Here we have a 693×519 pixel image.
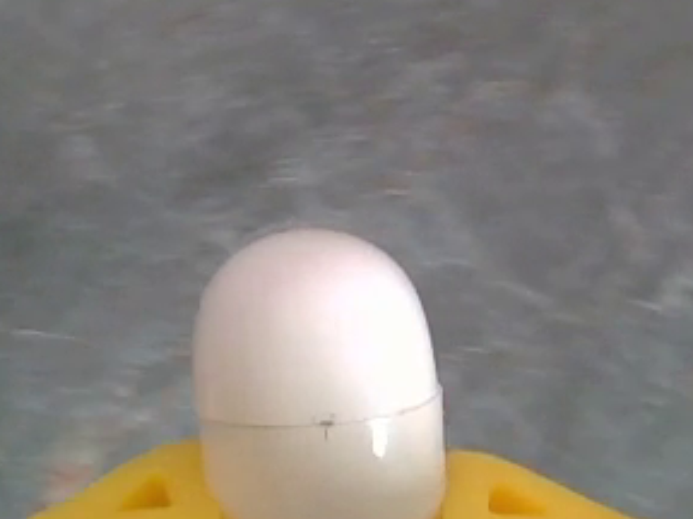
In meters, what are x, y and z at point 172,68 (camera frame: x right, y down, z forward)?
(-0.047, -0.052, 0.253)

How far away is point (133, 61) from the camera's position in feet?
0.81

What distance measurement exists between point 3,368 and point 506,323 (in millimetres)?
139

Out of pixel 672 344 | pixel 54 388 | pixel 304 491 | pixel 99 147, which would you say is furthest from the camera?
pixel 672 344

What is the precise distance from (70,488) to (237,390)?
14.3cm

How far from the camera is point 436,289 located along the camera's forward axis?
0.884ft

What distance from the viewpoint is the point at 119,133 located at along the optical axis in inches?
9.40

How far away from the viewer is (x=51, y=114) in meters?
0.23

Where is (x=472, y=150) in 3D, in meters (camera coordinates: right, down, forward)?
(0.039, -0.035, 0.294)

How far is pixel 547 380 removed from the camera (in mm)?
276

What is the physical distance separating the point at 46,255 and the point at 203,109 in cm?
6.1

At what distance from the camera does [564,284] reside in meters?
0.29

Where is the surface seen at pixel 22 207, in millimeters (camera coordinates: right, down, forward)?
(-76, -12, 221)

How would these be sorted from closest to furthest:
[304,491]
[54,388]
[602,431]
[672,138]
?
[304,491]
[54,388]
[602,431]
[672,138]

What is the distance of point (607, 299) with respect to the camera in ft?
0.98

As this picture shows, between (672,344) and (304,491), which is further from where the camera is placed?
(672,344)

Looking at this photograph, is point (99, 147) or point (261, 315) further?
point (99, 147)

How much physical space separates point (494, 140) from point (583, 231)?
4.1 centimetres

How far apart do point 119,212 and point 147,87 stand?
0.04 m

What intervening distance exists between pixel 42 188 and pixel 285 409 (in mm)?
166

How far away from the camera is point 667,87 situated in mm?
352

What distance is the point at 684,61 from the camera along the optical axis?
14.27 inches
